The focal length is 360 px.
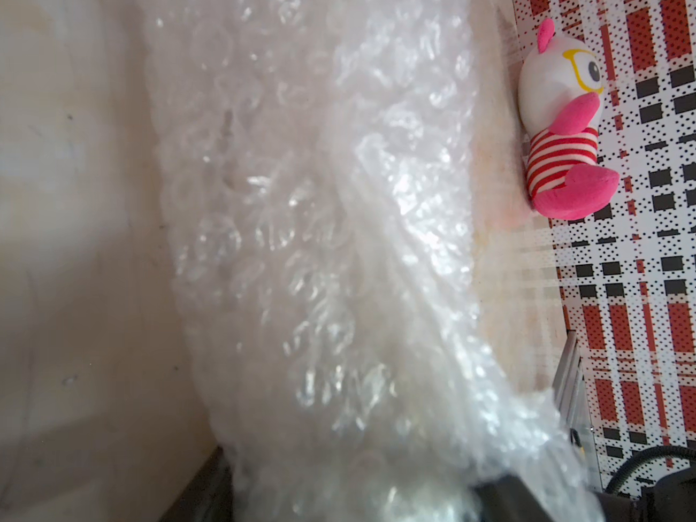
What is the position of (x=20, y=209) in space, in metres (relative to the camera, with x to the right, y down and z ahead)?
(-0.065, -0.009, 0.071)

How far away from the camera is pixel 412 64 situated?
67 mm

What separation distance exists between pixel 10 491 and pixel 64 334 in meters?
0.027

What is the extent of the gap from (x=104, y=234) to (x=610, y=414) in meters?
0.701

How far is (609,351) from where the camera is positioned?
536 mm

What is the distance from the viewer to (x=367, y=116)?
0.209 feet

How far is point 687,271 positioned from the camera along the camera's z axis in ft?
1.516

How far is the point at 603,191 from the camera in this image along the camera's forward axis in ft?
1.110

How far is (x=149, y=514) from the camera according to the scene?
3.39 inches

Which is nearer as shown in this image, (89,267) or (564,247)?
(89,267)

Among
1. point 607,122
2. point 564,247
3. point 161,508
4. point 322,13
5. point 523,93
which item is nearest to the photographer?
point 322,13

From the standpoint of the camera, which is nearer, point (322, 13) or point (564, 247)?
point (322, 13)

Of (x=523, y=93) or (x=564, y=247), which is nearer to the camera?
(x=523, y=93)

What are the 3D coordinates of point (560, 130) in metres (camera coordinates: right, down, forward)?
(0.217, -0.125, 0.363)

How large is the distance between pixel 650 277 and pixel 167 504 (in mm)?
604

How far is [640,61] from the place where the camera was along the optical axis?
1.452 feet

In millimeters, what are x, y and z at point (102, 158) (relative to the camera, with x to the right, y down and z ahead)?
(-55, -22, 81)

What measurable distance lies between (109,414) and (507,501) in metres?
0.085

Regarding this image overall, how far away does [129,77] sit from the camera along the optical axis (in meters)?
0.084

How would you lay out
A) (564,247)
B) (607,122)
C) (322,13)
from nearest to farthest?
(322,13) < (607,122) < (564,247)

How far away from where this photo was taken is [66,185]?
77 millimetres

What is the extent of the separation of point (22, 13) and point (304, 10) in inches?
2.36

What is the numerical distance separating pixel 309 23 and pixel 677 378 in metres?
0.661
